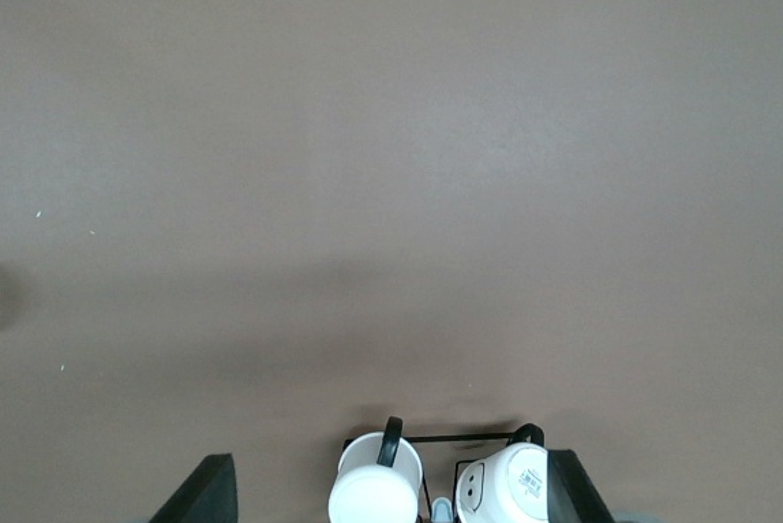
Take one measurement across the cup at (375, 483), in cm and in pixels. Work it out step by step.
Real size ≈ 8.3 cm
Endpoints: (337, 479), (419, 489)
Apparent size = √((419 − 337)² + (489 − 479)²) = 83 px
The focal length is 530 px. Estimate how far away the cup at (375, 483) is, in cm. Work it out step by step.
Depth = focal length × real size / apparent size = 530 × 8.3 / 83 = 53.0 cm
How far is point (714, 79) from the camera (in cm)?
59.6
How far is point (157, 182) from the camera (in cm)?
60.7
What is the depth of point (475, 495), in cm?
54.5
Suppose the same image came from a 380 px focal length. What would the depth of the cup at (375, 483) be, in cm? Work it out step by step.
Depth = focal length × real size / apparent size = 380 × 8.3 / 83 = 38.0 cm
